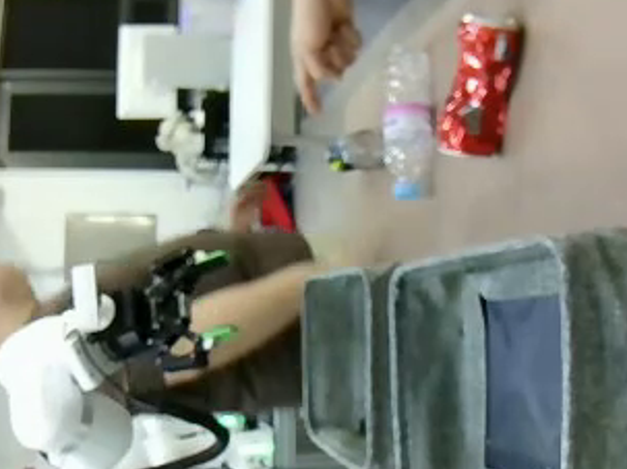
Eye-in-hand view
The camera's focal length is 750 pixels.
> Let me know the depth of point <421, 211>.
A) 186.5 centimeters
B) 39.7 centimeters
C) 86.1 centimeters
C)
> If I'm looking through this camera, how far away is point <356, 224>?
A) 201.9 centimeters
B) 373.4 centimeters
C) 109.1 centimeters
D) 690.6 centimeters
C)
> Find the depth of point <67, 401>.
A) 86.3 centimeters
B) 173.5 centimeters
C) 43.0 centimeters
A)
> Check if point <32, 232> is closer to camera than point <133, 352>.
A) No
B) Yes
A)
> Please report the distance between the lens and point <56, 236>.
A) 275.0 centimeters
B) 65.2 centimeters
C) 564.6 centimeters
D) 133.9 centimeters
C)
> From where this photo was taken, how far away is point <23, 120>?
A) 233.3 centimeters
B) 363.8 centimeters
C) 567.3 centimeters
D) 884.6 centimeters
C)
